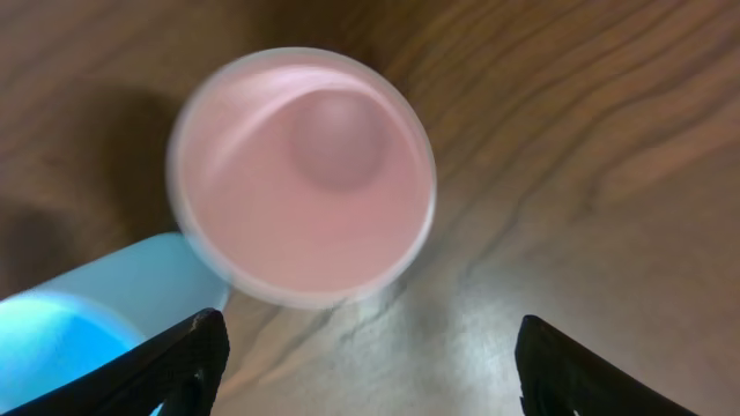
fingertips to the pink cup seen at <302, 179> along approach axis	10.1 centimeters.
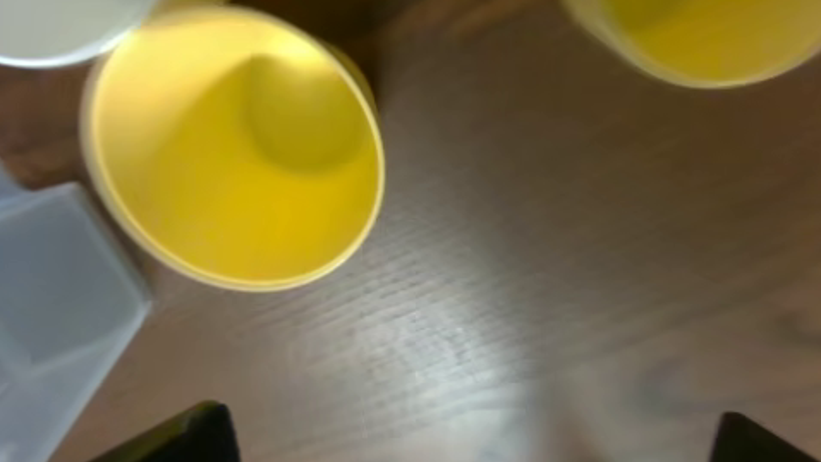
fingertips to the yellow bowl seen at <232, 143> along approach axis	13.7 centimeters.
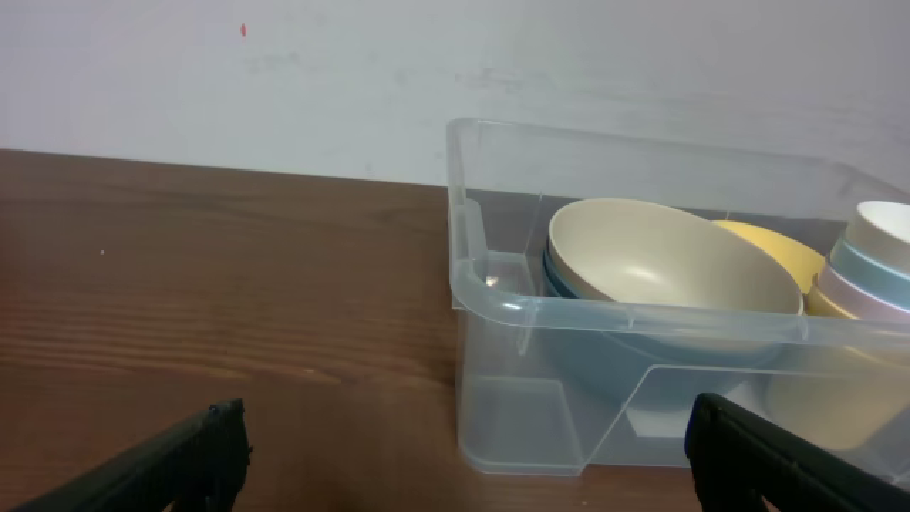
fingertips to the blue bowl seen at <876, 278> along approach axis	14.5 centimeters.
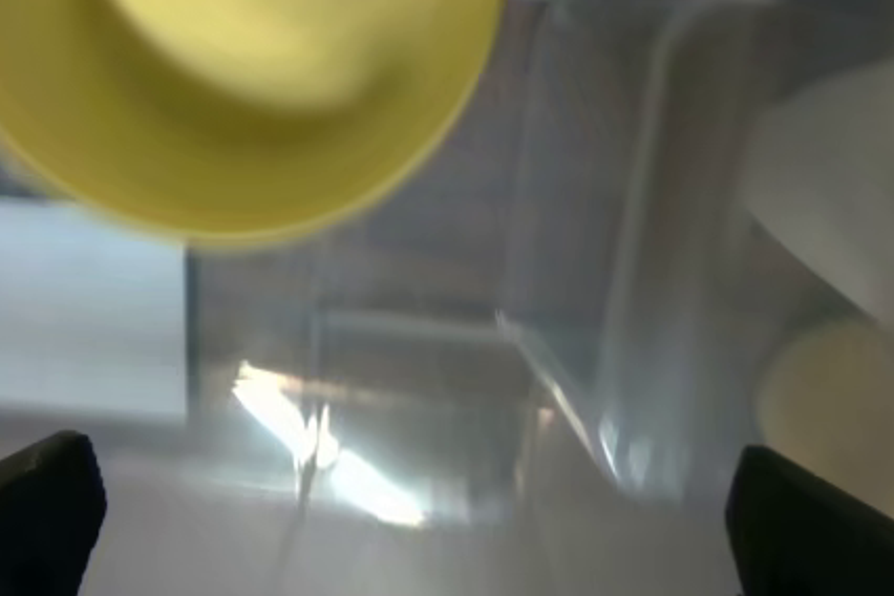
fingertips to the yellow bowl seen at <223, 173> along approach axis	9.1 centimeters.
